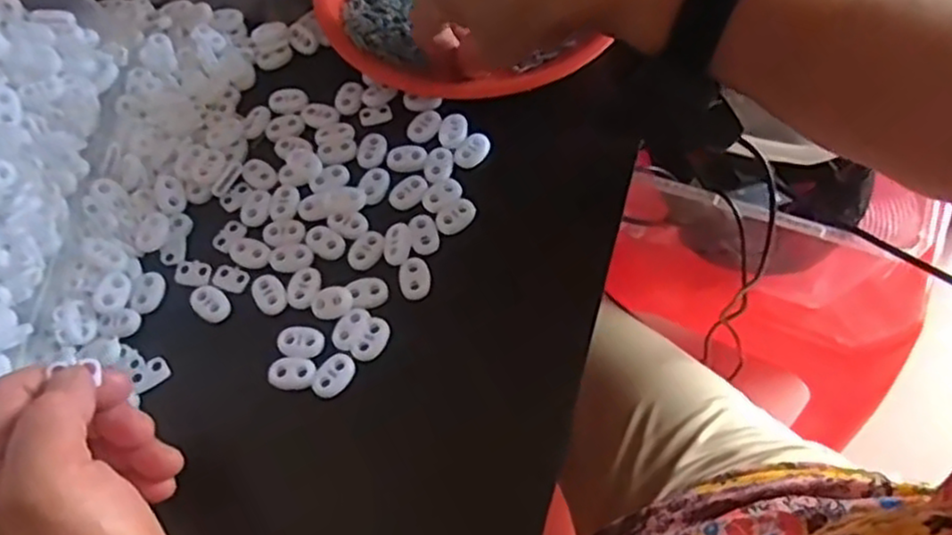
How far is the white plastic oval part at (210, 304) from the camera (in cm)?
35.7
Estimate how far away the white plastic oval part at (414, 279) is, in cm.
35.4
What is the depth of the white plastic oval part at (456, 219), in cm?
37.1
